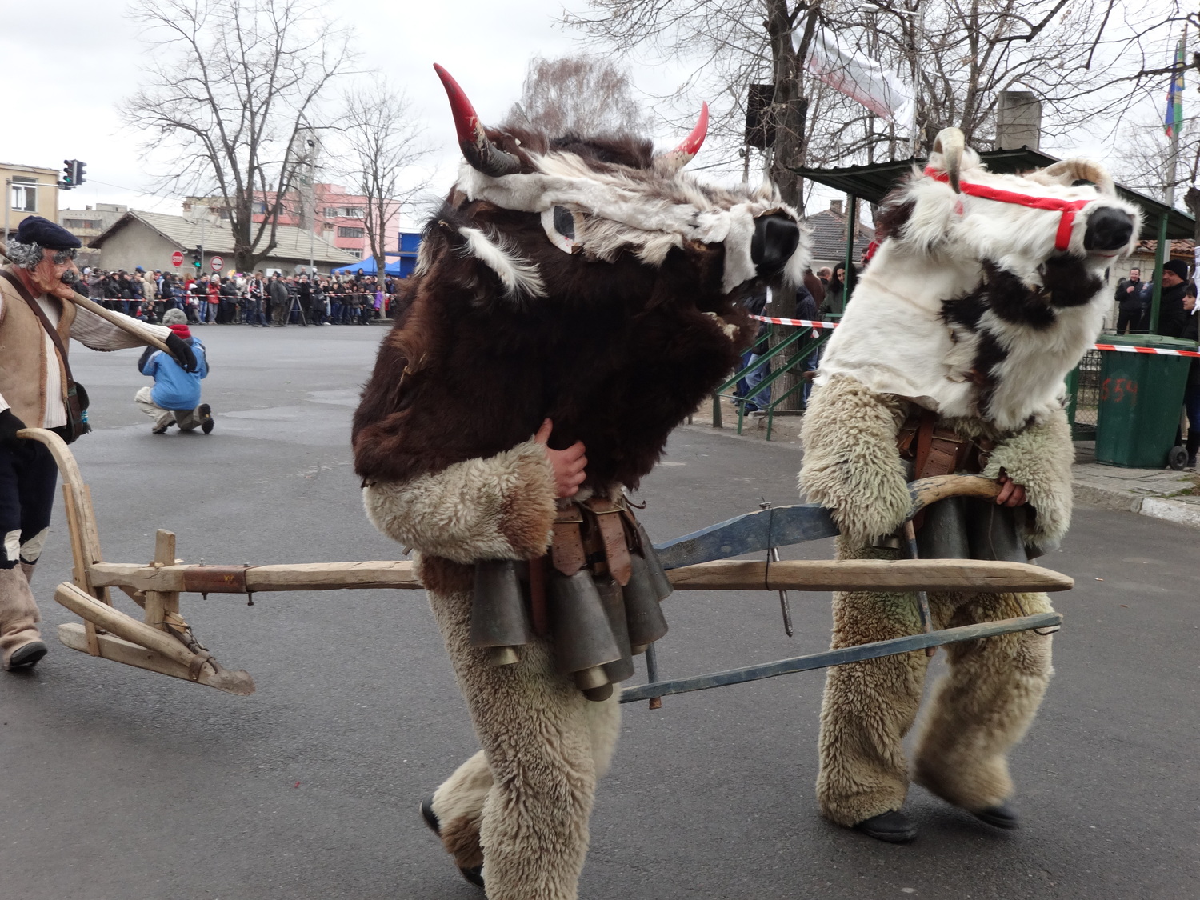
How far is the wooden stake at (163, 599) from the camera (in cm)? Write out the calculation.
Endpoints: (161, 529), (161, 629)
True size ~ 33.8 cm
Apparent size = 629 - 529 = 100 px
Focal length ~ 1070 px
Depth = focal length * true size / apparent size = 1070 * 33.8 / 100 = 361.7 cm
